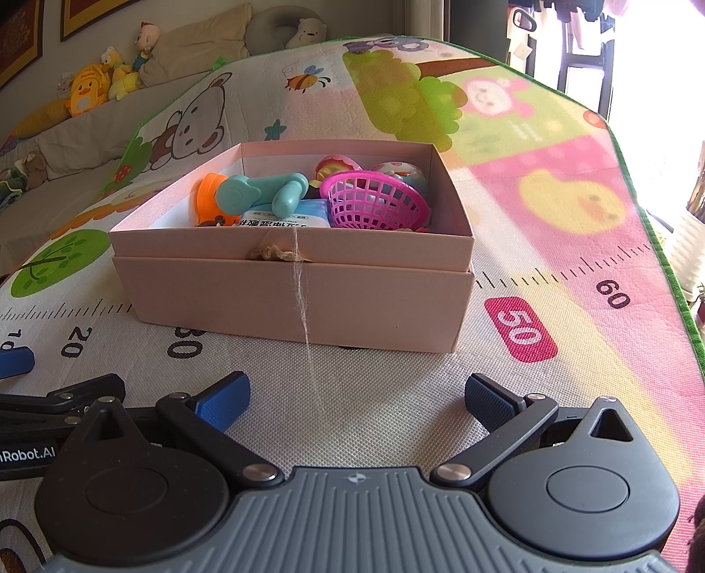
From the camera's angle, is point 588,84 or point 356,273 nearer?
point 356,273

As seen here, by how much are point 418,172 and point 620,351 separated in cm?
20.5

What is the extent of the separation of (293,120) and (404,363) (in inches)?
18.19

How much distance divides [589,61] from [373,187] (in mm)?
3015

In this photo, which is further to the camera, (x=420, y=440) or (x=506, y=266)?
(x=506, y=266)

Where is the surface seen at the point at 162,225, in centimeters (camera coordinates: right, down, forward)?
(-13.5, -5.0, 19.6)

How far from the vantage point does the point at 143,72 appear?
87.3 cm

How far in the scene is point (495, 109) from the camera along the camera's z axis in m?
0.39

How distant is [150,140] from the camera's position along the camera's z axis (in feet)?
2.08

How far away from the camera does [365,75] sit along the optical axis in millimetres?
444

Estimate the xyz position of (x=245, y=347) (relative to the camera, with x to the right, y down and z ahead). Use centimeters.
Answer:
(-6.2, 2.8, 17.5)

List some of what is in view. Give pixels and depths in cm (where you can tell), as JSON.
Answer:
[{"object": "magenta basket", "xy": [375, 201], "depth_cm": 21.8}, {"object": "printed play mat", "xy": [551, 212], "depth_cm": 28.6}, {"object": "labelled packet", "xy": [293, 220]}, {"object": "pink box", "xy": [300, 291], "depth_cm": 15.4}, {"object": "teal toy", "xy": [260, 192], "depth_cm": 22.3}]

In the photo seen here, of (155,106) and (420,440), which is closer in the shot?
(420,440)

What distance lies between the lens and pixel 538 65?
237.8 cm

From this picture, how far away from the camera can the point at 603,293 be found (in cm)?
20.3

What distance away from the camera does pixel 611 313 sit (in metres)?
0.19

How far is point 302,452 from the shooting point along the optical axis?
128mm

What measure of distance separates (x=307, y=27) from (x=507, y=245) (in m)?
1.22
